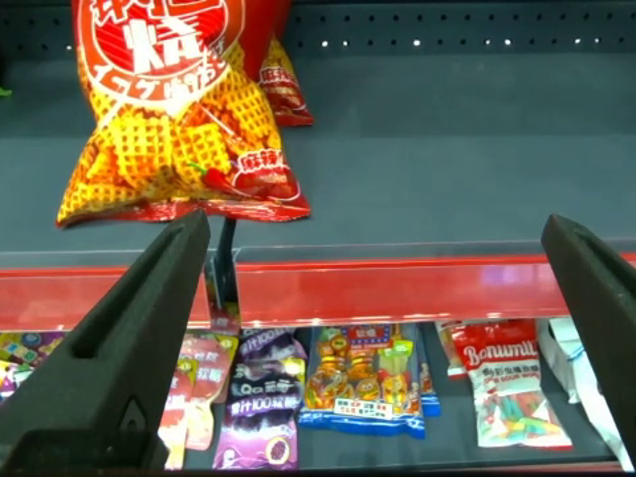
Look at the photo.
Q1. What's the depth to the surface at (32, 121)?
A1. 39.4 cm

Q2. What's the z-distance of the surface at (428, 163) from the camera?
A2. 31.9 cm

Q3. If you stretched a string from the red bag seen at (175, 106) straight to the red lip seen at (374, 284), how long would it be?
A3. 15.0 cm

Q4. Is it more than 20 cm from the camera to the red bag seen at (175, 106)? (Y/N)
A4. Y

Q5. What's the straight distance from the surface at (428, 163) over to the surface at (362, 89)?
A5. 12.8 cm

